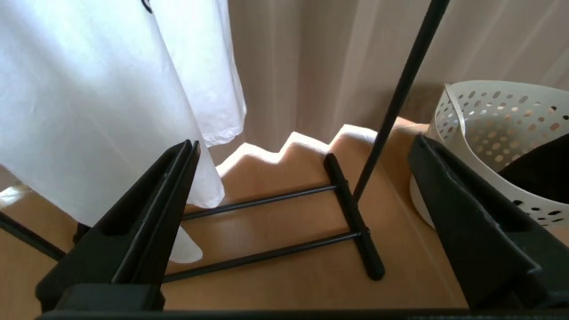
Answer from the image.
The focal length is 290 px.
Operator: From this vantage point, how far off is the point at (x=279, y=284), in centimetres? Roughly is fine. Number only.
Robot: 76
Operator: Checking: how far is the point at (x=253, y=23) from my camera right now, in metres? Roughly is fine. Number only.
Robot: 0.60
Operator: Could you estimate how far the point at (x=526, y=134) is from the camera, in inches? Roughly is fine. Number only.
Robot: 33
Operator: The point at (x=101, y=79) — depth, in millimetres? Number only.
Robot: 264
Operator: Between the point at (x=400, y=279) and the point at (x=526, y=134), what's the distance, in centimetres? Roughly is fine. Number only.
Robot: 57
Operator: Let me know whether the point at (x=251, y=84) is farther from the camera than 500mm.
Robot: Yes.
